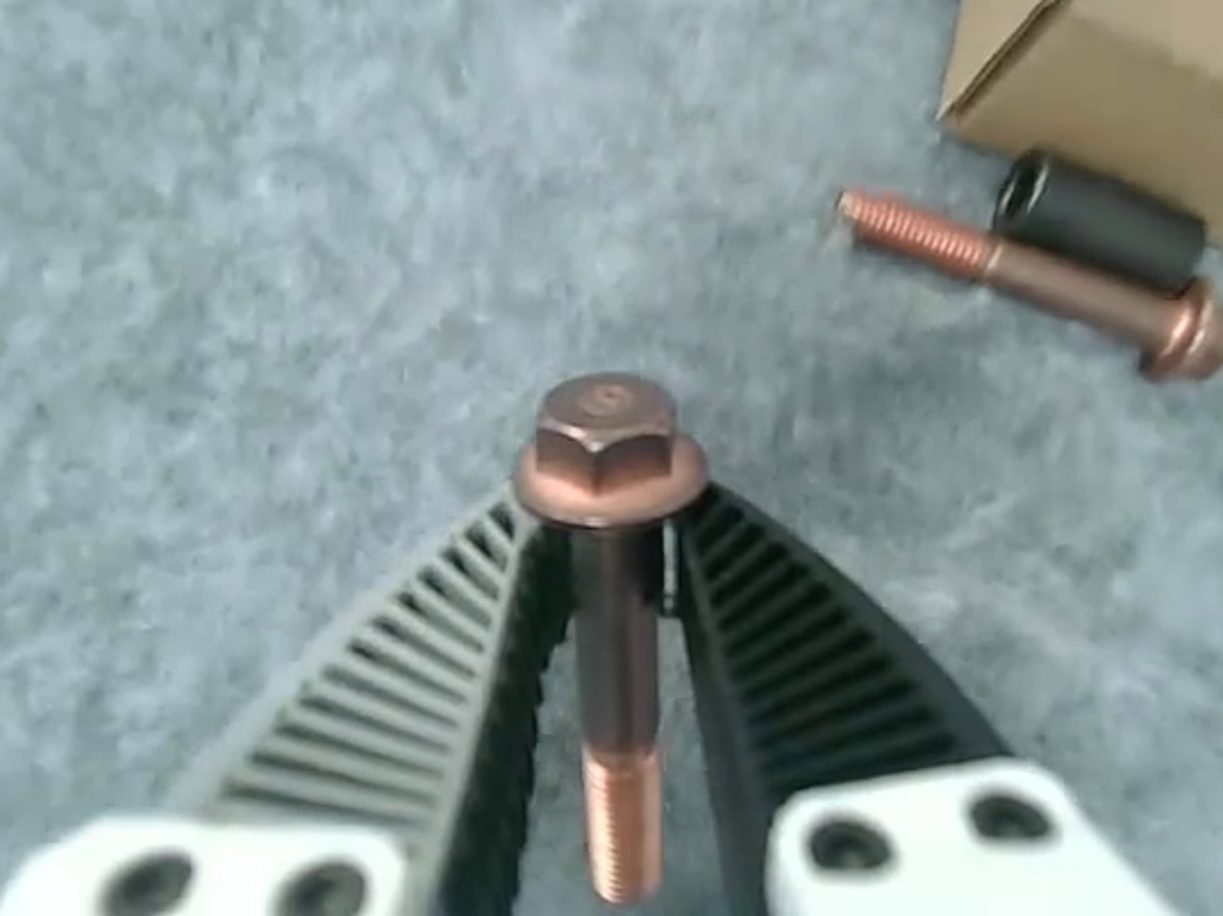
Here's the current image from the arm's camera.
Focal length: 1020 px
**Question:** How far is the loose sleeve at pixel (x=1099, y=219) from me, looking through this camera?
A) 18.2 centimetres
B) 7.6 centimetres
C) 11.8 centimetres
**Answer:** A)

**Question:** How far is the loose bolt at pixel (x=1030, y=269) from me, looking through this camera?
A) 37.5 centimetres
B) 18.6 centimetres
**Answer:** B)

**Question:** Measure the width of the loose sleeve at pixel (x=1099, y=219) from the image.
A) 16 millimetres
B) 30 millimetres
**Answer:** A)

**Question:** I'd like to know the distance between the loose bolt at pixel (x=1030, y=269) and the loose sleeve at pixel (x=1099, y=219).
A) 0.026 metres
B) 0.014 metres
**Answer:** B)

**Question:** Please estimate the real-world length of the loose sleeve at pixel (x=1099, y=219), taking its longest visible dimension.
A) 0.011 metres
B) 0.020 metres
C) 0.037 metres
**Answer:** C)

